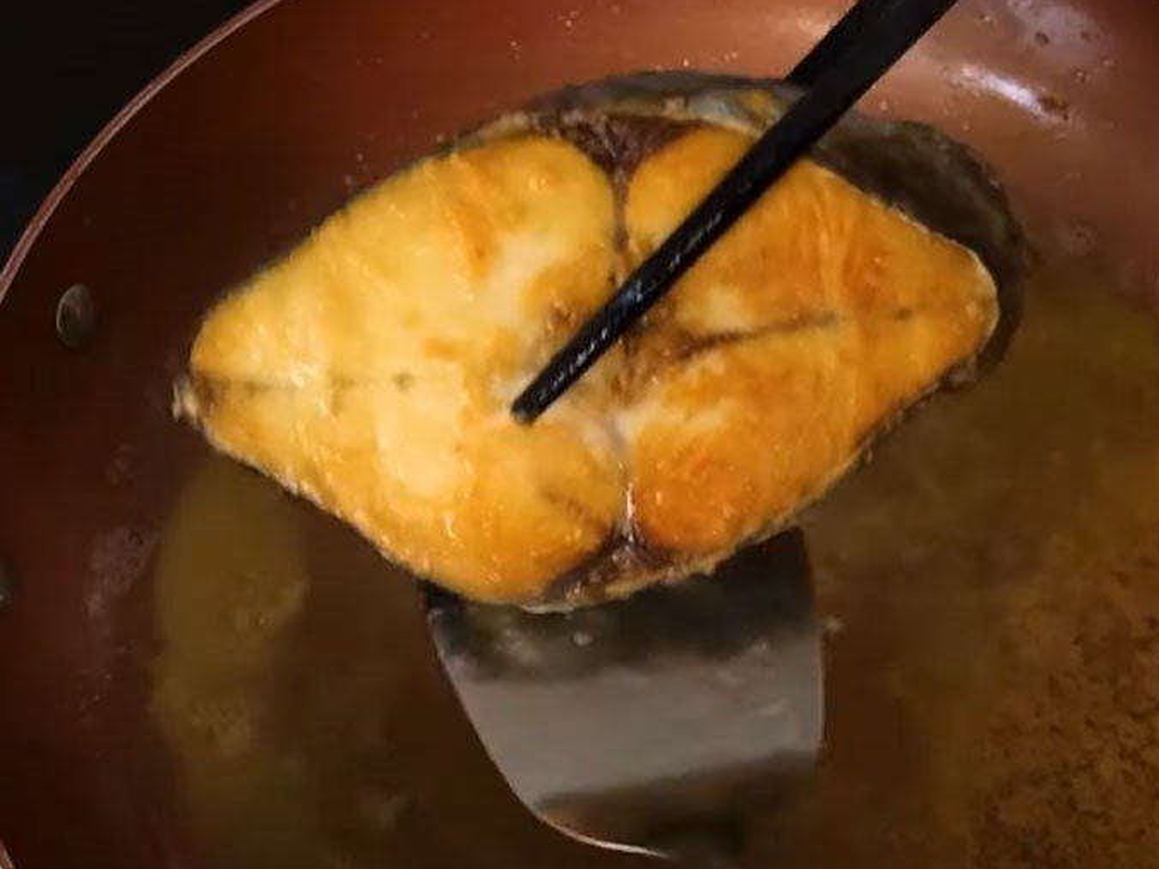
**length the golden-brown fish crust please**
14.5 cm

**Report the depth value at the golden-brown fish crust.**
46.5 cm

